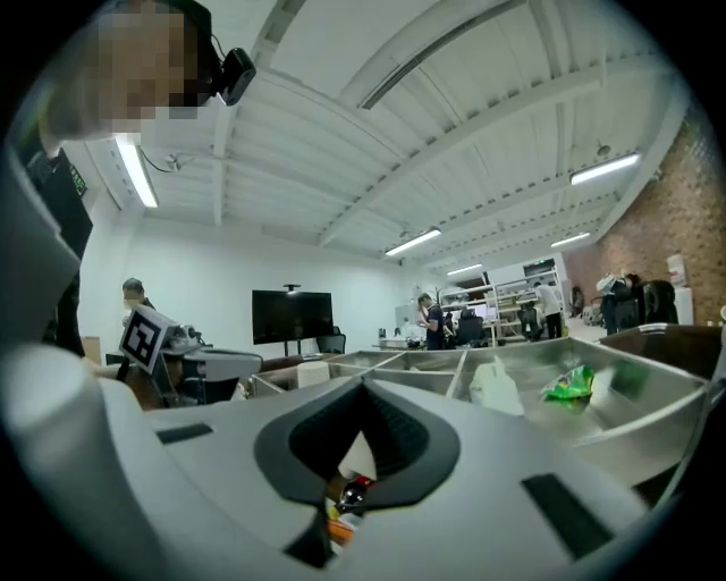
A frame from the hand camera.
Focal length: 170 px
* **estimated depth of the spot at (268, 297):** 2.3 meters
* **measured depth of the spot at (424, 251):** 4.6 meters
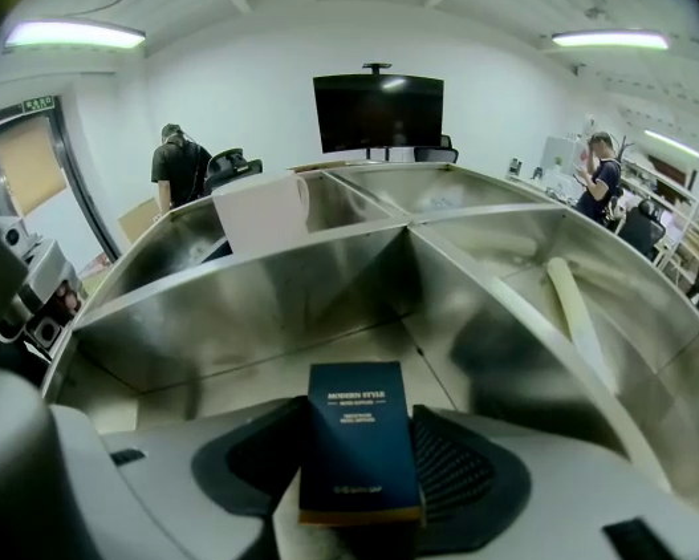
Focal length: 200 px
* **estimated depth of the spot at (279, 155):** 2.2 meters
* **measured depth of the spot at (403, 226):** 0.1 meters
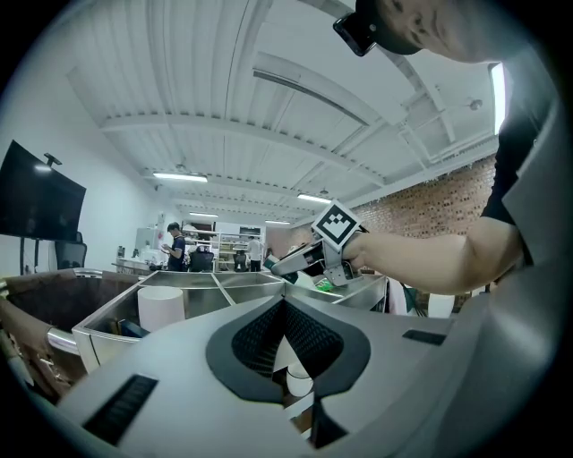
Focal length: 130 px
* **estimated depth of the spot at (348, 198):** 4.6 meters
* **measured depth of the spot at (192, 134):** 1.7 meters
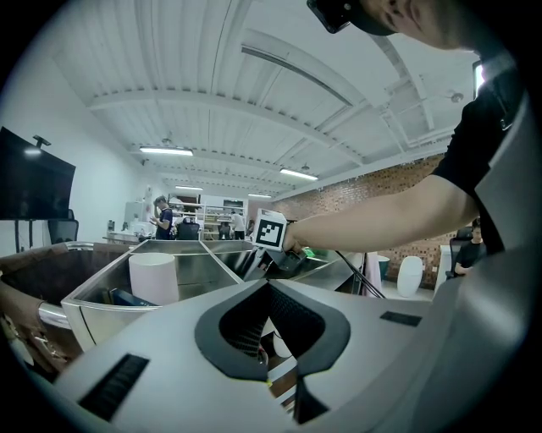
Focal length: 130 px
* **estimated depth of the spot at (217, 223):** 4.2 meters
* **measured depth of the spot at (245, 179):** 4.3 meters
